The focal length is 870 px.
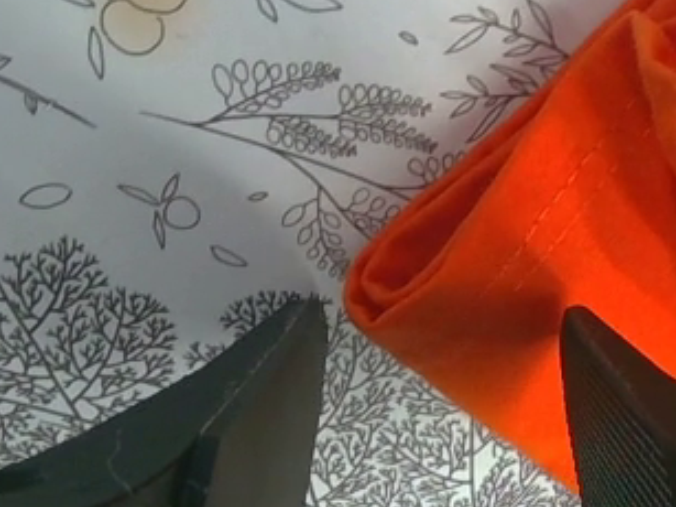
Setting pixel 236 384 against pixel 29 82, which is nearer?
pixel 236 384

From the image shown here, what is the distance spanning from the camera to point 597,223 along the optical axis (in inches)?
5.42

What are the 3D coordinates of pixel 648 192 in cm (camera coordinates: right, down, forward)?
(5.1, -1.0, 13.7)

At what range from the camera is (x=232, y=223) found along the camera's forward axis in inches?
5.62

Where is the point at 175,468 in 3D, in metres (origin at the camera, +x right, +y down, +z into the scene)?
(-0.014, 0.019, 0.081)

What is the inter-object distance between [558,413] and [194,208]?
0.08 metres

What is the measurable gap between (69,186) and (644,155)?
0.09m

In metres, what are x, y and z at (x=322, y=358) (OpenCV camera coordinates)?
(-0.002, 0.018, 0.151)

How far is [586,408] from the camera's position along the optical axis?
11.6 centimetres

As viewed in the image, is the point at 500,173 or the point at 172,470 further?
the point at 500,173

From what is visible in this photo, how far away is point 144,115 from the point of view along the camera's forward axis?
5.21 inches

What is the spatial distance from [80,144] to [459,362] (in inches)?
2.73

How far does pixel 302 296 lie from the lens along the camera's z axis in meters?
0.15

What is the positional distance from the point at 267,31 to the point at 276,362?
49mm

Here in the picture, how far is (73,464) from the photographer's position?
0.08 m

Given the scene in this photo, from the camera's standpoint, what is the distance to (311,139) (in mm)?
137

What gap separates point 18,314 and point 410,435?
2.92 inches

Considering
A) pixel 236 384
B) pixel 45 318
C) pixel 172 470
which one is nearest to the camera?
pixel 172 470

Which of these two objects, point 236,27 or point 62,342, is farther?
point 62,342

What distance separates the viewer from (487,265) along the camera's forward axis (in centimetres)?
13.3

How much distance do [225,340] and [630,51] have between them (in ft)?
0.27

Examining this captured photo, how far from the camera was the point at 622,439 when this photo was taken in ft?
0.31

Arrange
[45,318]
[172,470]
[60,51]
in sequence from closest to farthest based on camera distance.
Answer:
1. [172,470]
2. [60,51]
3. [45,318]
